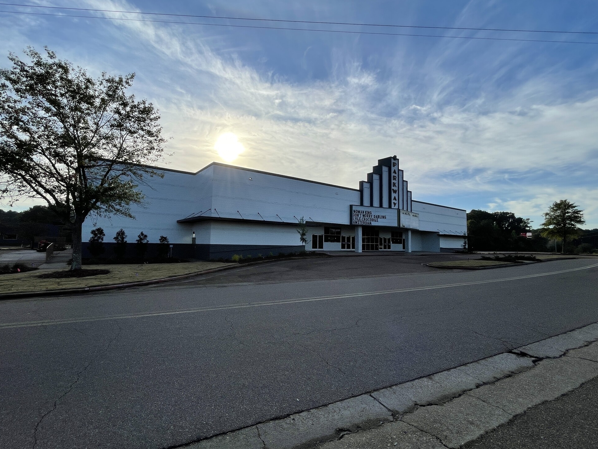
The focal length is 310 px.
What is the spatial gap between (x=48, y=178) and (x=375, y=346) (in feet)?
54.2

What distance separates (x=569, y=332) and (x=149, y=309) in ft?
29.0

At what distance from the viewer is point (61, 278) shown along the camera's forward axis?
1333cm

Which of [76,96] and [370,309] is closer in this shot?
[370,309]

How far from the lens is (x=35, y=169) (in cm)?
1372

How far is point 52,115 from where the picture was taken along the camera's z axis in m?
14.2

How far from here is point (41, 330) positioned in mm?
5529

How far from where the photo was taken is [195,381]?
3563 mm

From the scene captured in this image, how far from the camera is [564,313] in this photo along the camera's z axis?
744 cm

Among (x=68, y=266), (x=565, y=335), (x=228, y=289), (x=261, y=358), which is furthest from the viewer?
(x=68, y=266)

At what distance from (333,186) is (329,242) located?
6.41 m

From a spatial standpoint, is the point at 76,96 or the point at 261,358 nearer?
the point at 261,358

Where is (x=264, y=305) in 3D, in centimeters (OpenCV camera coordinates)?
(-87, 206, 781)

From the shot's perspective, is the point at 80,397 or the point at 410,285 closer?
the point at 80,397

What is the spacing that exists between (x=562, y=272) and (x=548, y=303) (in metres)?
13.2

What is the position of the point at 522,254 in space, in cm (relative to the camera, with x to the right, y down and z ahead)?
(2946, 400, 4125)

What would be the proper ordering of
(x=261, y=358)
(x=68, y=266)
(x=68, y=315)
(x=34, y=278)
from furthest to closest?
(x=68, y=266), (x=34, y=278), (x=68, y=315), (x=261, y=358)

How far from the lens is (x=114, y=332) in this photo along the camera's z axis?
17.9 feet

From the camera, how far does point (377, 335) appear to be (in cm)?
541

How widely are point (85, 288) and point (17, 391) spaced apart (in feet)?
27.9

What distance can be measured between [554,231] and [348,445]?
228ft

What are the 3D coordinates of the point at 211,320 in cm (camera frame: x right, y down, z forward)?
(-179, 197, 634)

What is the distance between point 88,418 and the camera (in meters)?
2.83
